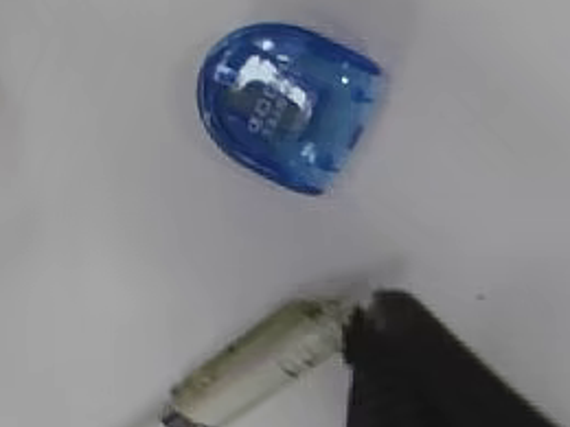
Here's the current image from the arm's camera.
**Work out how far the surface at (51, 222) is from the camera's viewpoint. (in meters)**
0.280 meters

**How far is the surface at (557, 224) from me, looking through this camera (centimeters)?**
26.8 centimeters

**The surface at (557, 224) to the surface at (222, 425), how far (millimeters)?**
95 millimeters

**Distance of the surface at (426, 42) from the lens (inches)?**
10.4 inches

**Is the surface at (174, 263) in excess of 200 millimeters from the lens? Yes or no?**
yes

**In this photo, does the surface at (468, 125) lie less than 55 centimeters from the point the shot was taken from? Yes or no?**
yes

